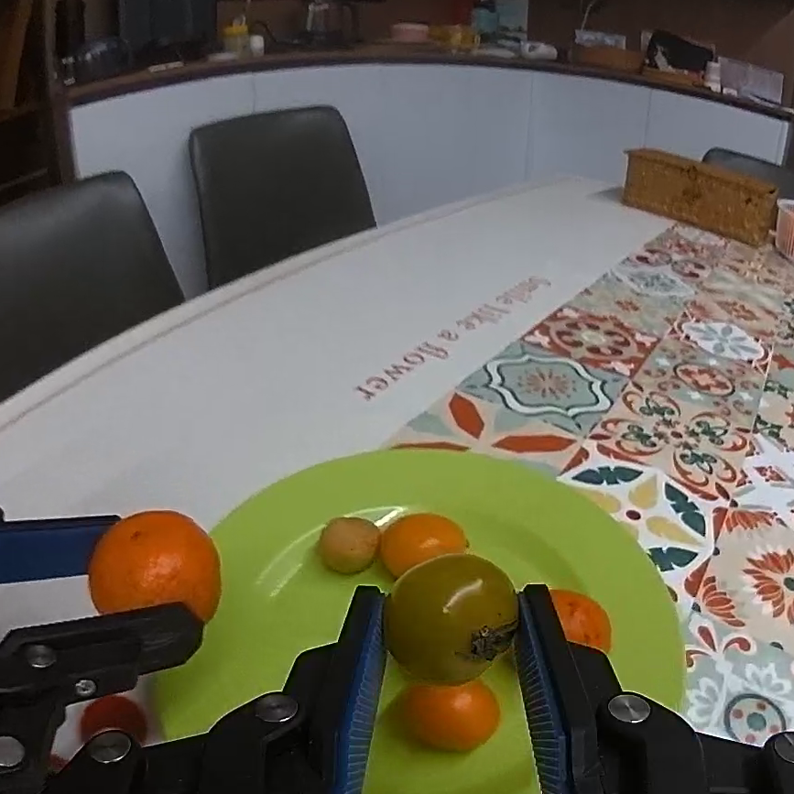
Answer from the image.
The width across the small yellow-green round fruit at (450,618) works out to 0.027 metres.
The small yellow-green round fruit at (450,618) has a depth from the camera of 0.104 metres.
